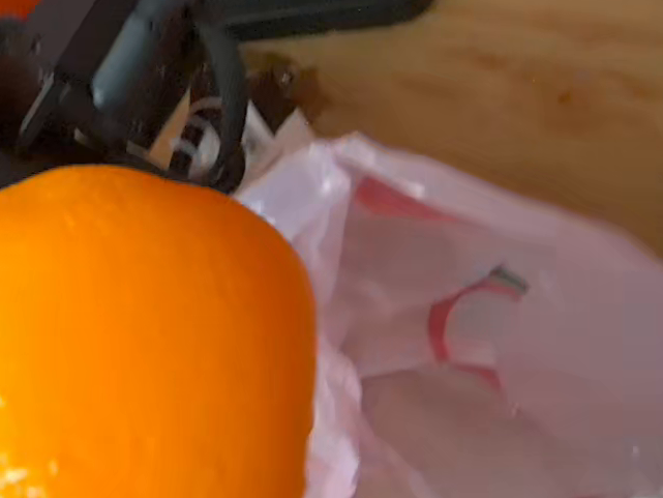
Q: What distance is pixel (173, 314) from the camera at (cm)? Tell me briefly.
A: I'd estimate 7.3 centimetres.
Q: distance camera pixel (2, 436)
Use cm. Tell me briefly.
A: Close to 6.4 centimetres.
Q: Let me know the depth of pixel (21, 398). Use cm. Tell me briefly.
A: Looks like 6.5 centimetres.
